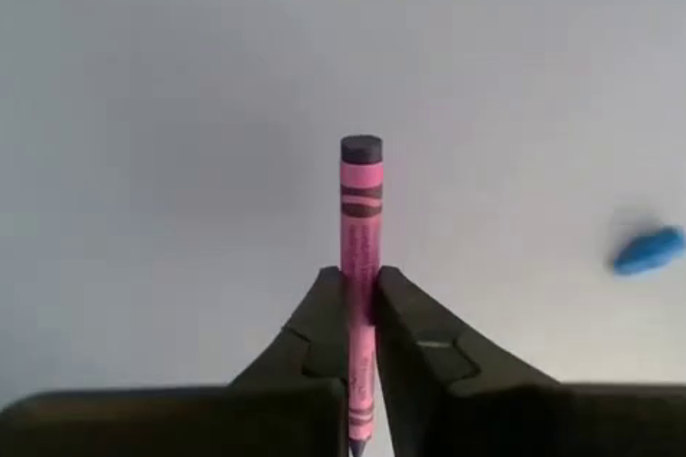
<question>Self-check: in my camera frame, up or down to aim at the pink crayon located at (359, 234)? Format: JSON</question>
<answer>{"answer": "up"}</answer>
